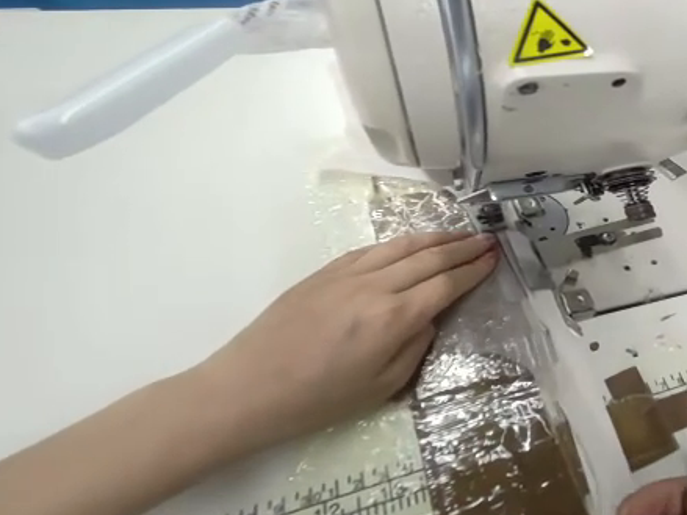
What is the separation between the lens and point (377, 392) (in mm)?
256

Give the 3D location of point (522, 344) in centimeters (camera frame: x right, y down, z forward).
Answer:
(8.8, 6.5, 27.4)

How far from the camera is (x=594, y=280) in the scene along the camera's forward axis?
286 mm

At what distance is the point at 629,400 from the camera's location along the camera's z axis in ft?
0.82

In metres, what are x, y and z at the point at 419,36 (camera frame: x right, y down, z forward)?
(0.012, -0.065, 0.109)

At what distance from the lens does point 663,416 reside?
9.53 inches

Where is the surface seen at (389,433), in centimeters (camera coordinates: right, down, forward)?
(2.5, 11.0, 28.4)

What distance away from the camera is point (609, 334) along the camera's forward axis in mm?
270

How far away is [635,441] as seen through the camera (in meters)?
0.24

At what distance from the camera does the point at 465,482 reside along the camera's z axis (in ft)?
0.86

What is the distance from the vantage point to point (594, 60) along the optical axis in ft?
0.35

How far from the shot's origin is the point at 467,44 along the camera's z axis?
4.26 inches
